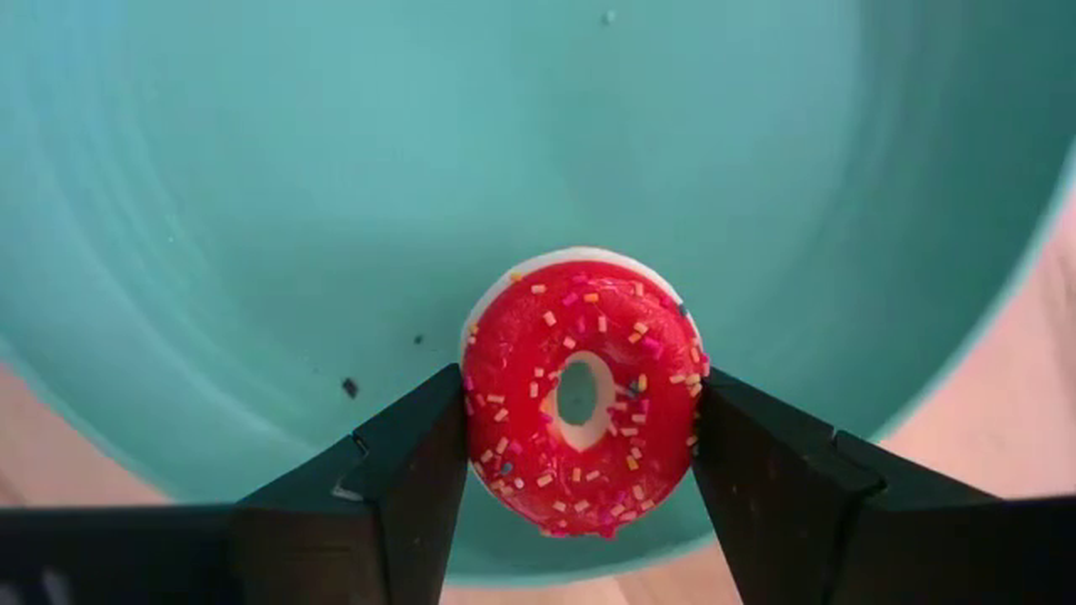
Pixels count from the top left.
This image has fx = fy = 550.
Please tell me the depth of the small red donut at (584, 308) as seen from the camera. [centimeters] ~8.9 cm
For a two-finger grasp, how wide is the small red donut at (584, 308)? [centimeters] ~3.9 cm
